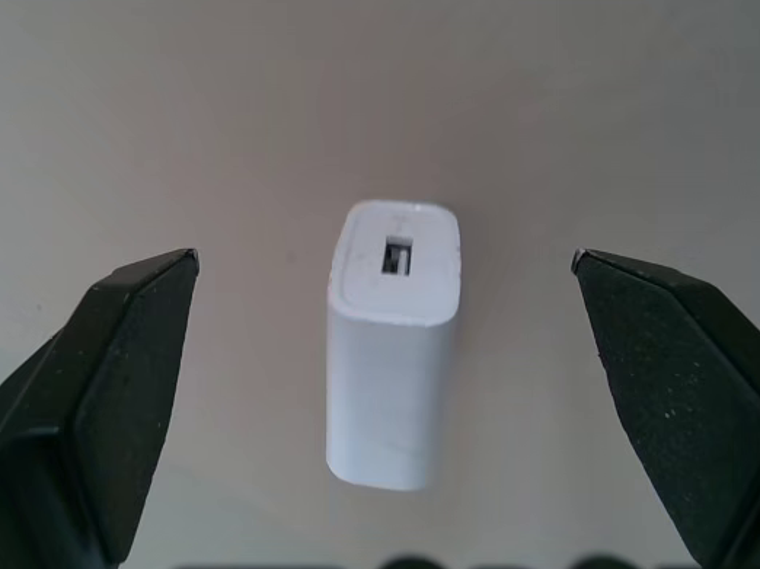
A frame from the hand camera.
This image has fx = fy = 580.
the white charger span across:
2 cm
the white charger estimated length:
6 cm
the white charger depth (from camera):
10 cm
